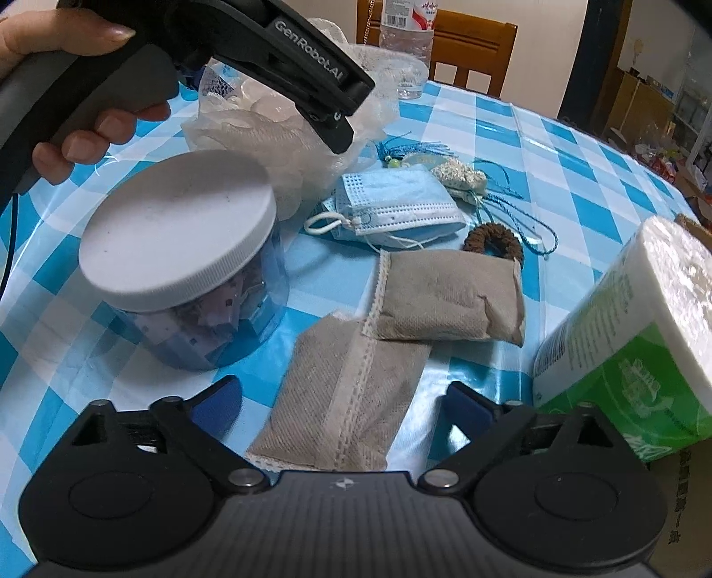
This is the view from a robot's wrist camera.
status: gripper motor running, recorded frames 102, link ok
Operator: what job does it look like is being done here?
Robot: handling items on a cluttered table
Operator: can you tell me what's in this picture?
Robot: a gripper is over a table with a blue and white checked cloth, with a white-lidded jar, a blue face mask, greyish fabric pouches, a plastic bag and a green and white roll on it, while a hand holds another gripper device at the upper left.
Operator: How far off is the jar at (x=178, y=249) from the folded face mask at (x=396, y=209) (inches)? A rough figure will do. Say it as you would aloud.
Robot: five inches
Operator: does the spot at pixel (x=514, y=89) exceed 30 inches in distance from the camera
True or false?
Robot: true
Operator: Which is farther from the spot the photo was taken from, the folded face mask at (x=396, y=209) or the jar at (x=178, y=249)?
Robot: the folded face mask
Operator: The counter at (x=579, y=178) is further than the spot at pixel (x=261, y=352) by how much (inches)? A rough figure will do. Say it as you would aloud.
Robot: five inches
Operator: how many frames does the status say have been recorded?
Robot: it says 102 frames have been recorded.
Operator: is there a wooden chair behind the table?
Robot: yes, there's a wooden chair at the back.
